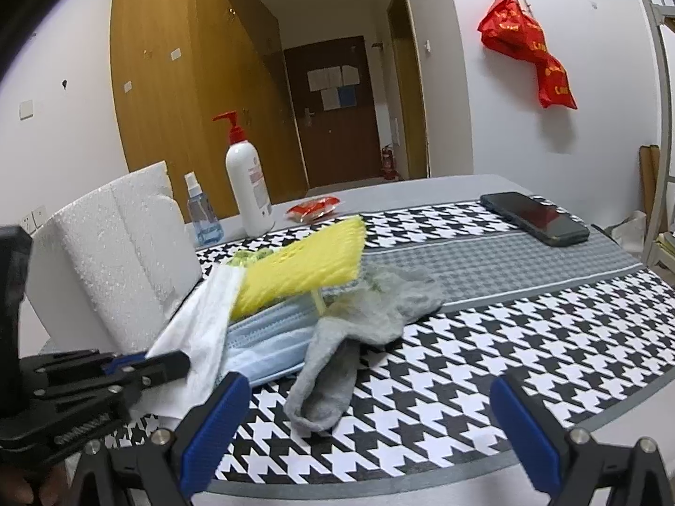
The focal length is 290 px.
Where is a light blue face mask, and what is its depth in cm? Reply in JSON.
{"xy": [265, 346], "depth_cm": 17.7}
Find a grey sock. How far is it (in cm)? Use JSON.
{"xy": [372, 314], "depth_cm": 20.4}
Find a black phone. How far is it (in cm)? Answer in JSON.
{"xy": [552, 227], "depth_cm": 28.8}
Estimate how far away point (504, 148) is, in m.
1.168
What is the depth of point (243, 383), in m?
0.103
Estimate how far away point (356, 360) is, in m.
0.179
